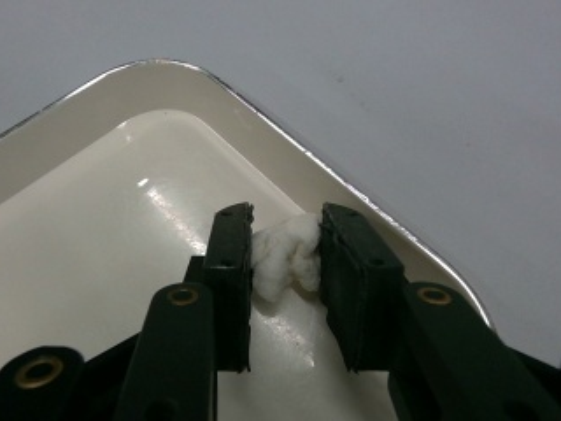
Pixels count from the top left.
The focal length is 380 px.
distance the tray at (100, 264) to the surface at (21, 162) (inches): 2
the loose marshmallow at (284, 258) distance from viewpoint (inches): 4
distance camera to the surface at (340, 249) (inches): 3
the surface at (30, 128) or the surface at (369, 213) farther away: surface at (30, 128)
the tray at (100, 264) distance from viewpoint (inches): 4
